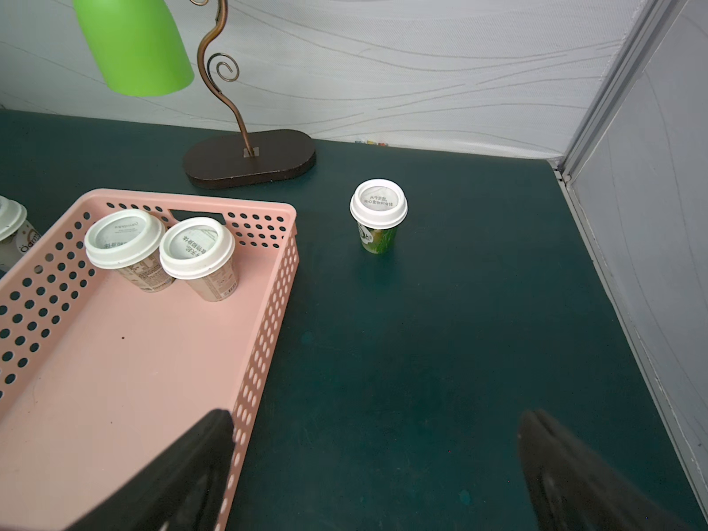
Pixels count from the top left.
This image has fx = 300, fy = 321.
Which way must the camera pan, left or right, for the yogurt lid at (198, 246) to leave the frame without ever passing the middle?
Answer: Right.
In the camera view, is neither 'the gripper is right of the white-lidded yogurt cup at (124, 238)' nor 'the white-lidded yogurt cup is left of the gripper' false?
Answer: Yes.
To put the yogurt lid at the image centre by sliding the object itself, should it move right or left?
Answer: Right.
